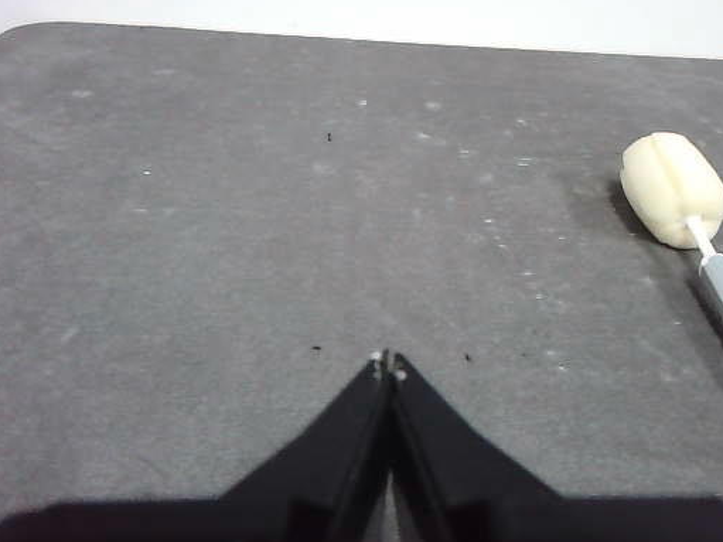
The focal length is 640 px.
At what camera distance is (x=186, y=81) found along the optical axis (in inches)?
22.76

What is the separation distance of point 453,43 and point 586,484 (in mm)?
582

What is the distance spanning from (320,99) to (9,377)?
1.178 feet

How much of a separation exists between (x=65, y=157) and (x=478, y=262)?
290mm

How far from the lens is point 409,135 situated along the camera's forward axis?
51.4cm

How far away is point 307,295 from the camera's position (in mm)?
338

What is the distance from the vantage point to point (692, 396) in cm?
29.3

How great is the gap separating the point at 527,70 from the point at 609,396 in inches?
18.33

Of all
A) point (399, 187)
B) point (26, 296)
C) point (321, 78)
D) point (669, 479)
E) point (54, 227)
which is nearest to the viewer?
point (669, 479)

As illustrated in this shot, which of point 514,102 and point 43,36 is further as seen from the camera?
point 43,36

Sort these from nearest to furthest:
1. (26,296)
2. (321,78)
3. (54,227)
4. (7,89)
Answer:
(26,296) → (54,227) → (7,89) → (321,78)

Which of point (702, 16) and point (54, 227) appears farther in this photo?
point (702, 16)

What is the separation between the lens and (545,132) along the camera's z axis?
53.3 centimetres

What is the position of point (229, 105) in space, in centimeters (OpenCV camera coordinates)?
(-11.0, -13.9, 54.1)

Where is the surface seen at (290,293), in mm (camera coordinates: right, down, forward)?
(-37, 12, 338)

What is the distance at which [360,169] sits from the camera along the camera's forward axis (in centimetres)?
45.9

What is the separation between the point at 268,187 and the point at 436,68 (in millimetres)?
303

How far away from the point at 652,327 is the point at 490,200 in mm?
143

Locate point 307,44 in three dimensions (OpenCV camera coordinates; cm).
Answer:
(-5.8, -24.6, 69.2)

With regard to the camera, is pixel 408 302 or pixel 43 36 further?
pixel 43 36

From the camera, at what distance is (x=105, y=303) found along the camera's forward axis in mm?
326

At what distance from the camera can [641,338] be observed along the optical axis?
32.4cm

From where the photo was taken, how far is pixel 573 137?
528 mm
